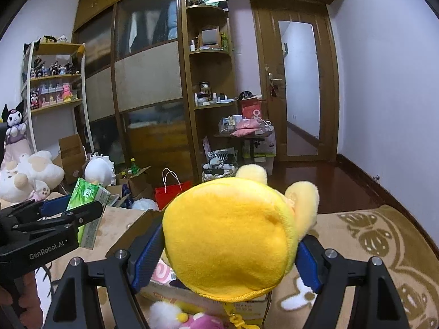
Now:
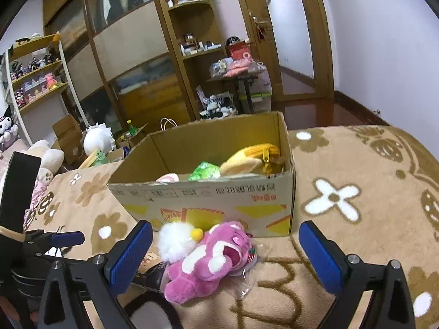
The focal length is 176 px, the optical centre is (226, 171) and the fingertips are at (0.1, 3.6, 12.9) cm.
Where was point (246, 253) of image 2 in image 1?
out of view
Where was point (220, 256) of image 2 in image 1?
out of view
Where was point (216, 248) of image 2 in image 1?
out of view
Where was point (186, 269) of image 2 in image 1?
out of view
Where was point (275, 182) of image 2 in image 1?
[252, 305]
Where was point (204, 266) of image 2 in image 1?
out of view
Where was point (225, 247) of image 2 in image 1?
out of view
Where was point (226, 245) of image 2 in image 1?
out of view
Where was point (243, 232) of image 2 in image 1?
[222, 325]
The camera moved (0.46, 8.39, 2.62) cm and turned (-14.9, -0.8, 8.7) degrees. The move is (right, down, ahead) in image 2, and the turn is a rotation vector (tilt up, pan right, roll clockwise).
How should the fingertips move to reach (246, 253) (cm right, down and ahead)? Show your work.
Match in image 1: out of view, so can't triangulate
Depth ≈ 17.0 cm
Right of the camera ≈ 2.1 cm
Down from the camera ≈ 8.6 cm
Offset = (right, down, depth) − fingertips = (2.1, 8.6, 17.0) − (0.1, 3.6, 12.9) = (2.0, 5.0, 4.1) cm
Is that point where the fingertips would close? no
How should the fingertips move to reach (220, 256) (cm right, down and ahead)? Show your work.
Match in image 1: out of view, so can't triangulate
Depth ≈ 15.2 cm
Right of the camera ≈ -0.5 cm
Down from the camera ≈ 8.0 cm
Offset = (right, down, depth) − fingertips = (-0.5, 8.0, 15.2) − (0.1, 3.6, 12.9) = (-0.6, 4.4, 2.3) cm
Is that point where the fingertips would close? no
